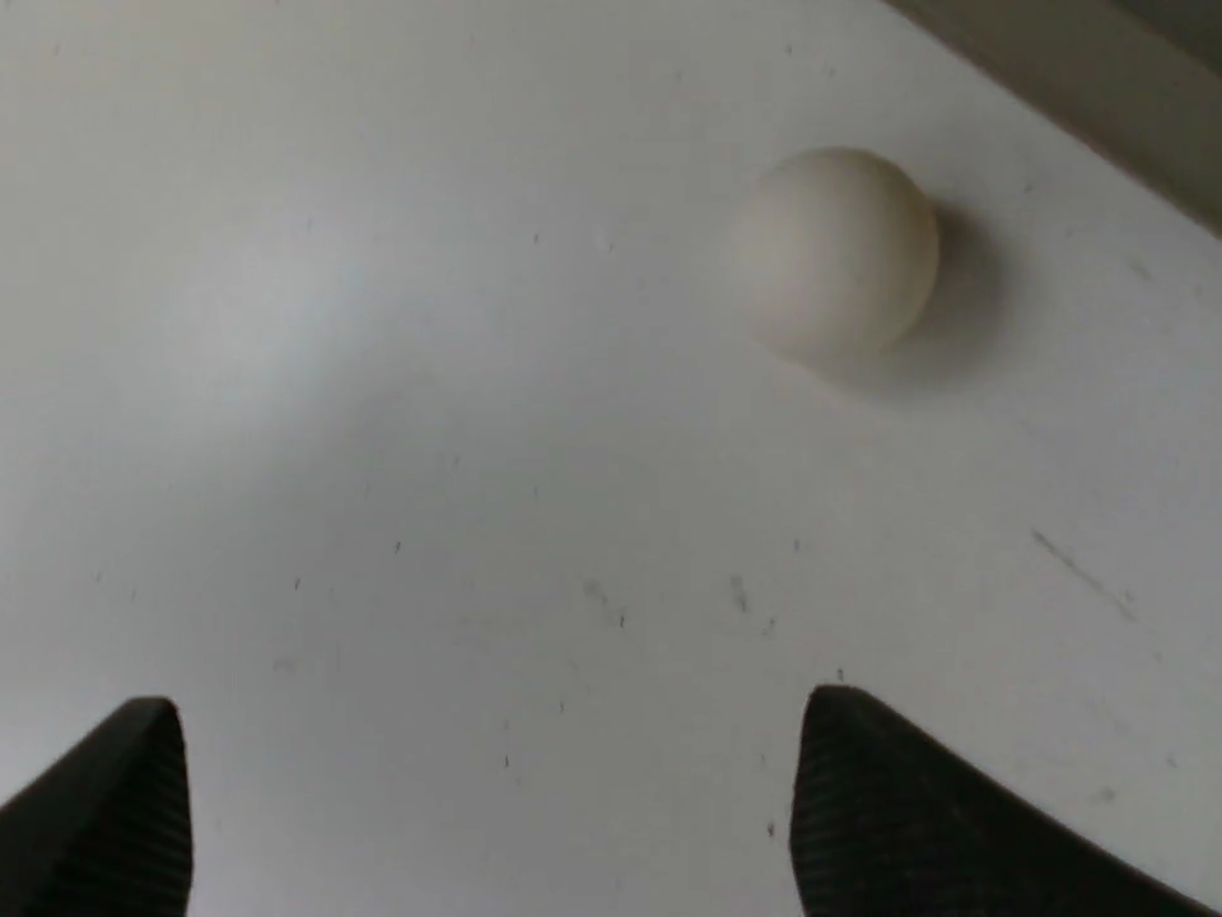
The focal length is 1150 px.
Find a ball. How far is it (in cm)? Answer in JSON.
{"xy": [835, 256], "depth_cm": 22.3}
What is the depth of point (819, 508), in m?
0.251
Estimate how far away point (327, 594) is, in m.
0.291
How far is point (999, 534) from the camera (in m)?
0.238
